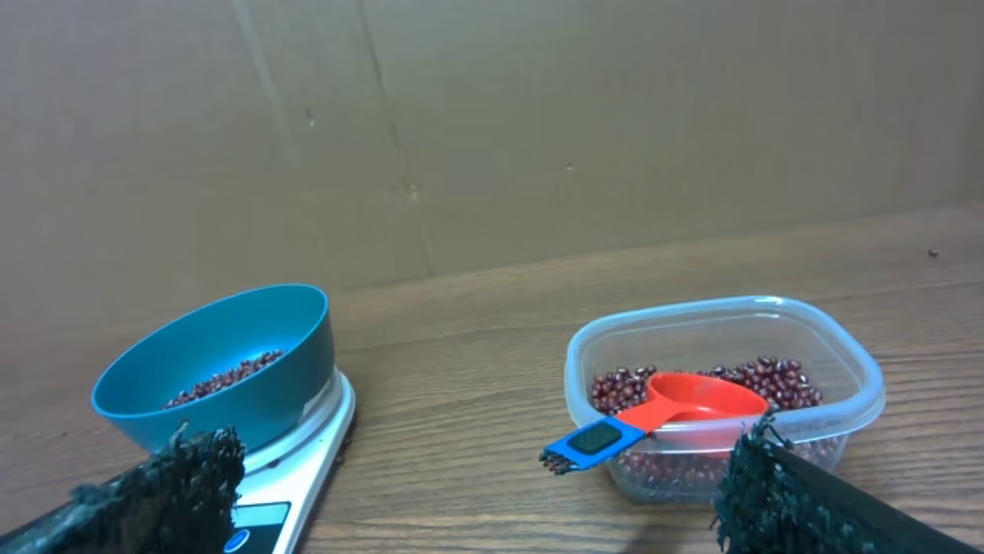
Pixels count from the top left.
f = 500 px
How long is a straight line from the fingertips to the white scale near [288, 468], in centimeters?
30.6 centimeters
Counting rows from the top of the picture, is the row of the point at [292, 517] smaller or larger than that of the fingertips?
larger
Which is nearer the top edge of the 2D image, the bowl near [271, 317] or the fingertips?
the bowl near [271, 317]
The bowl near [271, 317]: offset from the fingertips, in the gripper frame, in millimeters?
left: 197 millimeters, down: 150 millimeters and forward: 318 millimeters
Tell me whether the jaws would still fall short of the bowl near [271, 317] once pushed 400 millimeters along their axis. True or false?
false
